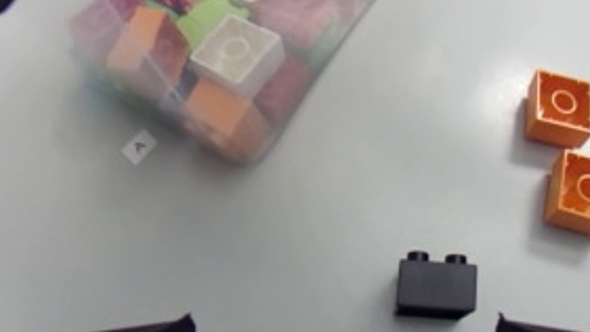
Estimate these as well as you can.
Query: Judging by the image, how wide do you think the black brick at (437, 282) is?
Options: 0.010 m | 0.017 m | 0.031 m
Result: 0.031 m
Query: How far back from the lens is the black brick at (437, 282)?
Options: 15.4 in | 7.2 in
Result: 7.2 in
